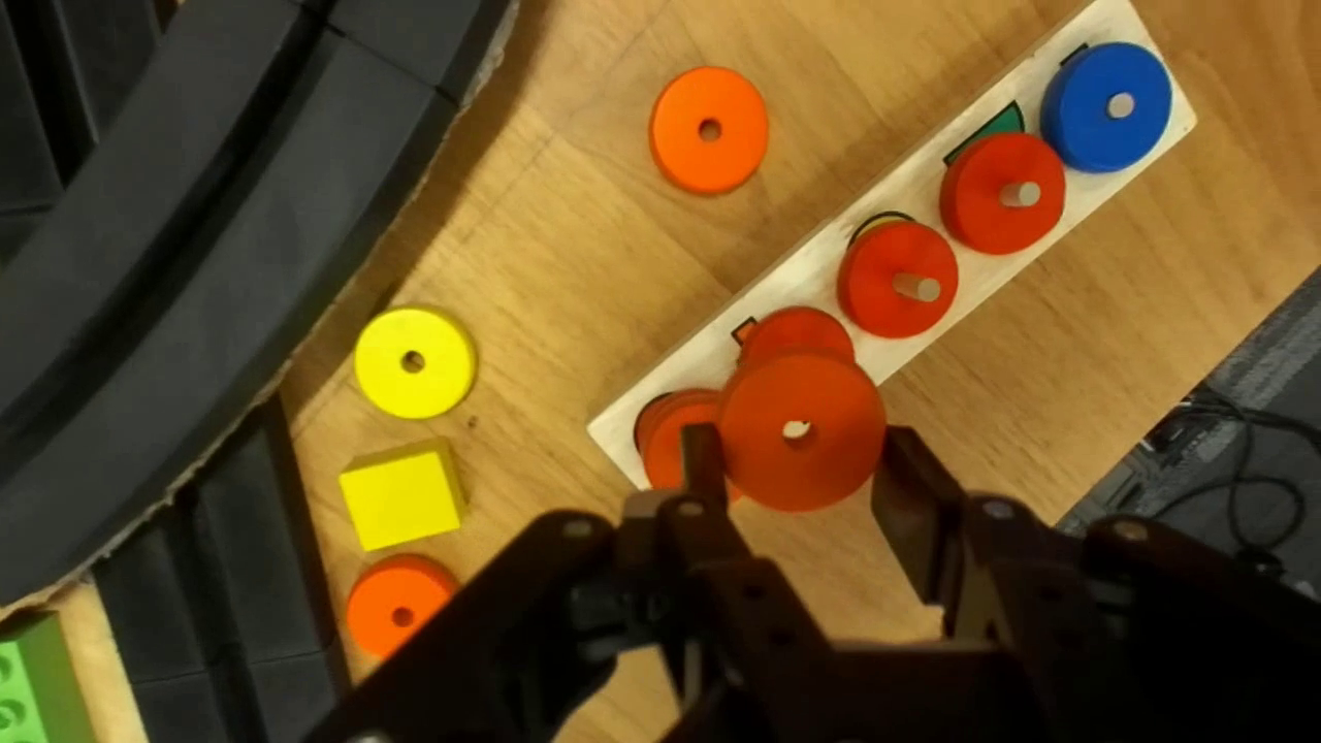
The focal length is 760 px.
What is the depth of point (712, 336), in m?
0.24
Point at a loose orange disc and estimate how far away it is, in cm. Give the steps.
Location: (686, 150)
Endpoints: (709, 66), (709, 194)
Size in the image = 194 − 66 = 128 px
True size ≈ 3.7 cm
Depth = focal length × true size ÷ size in the image = 760 × 3.7 ÷ 128 = 22.0 cm
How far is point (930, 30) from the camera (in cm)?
24.1
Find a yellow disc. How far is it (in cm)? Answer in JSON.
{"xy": [412, 391], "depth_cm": 24.1}
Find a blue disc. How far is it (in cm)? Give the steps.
Location: (1095, 124)
Endpoints: (1106, 42), (1106, 172)
Size in the image = 172 − 42 = 130 px
True size ≈ 3.7 cm
Depth = focal length × true size ÷ size in the image = 760 × 3.7 ÷ 130 = 21.6 cm
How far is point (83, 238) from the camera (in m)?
0.19
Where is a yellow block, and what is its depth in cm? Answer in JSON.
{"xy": [401, 494], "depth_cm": 24.3}
